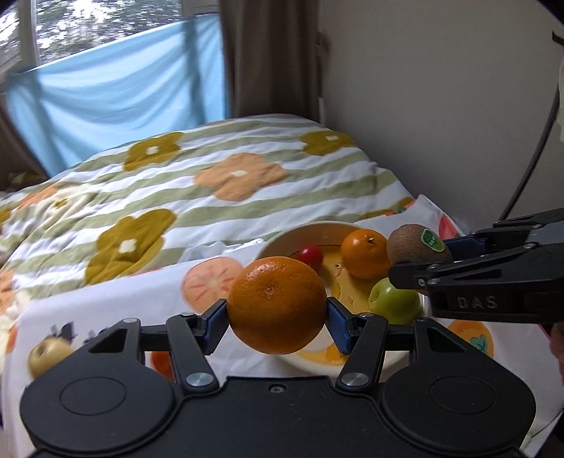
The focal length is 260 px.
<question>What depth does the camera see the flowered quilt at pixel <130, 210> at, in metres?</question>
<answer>0.718 m</answer>
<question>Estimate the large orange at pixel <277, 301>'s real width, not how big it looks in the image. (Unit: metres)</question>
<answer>0.050 m</answer>
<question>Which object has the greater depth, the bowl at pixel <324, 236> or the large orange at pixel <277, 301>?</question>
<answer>the bowl</answer>
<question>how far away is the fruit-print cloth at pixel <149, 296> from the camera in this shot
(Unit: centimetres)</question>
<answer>29.8 cm</answer>
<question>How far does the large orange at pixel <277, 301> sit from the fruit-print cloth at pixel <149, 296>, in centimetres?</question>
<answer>24.0 cm</answer>
